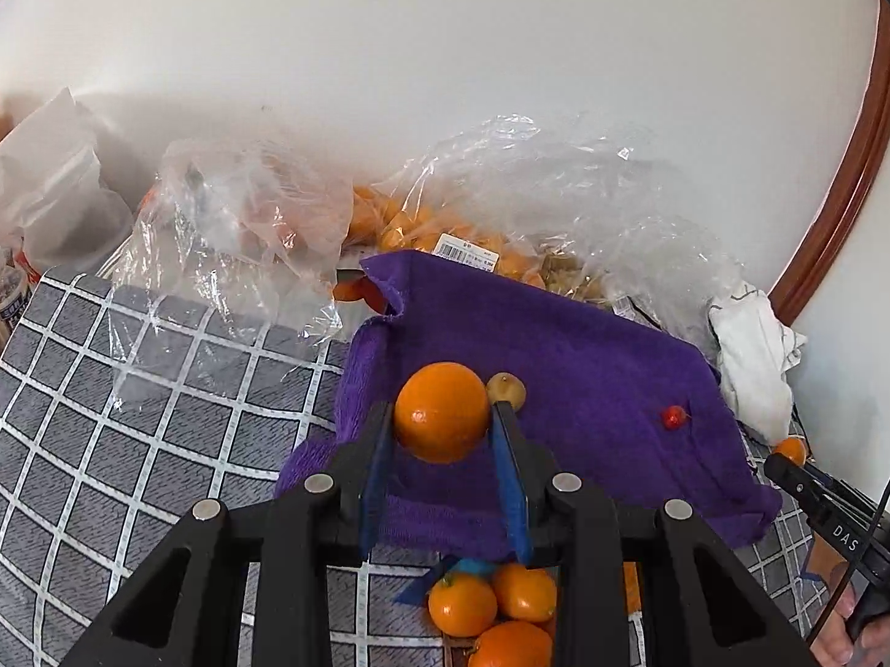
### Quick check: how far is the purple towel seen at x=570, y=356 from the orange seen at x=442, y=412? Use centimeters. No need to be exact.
~24 cm

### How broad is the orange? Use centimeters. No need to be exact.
~3 cm

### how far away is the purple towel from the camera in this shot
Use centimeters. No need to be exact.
~32 cm

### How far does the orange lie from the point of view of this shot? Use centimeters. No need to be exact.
~11 cm

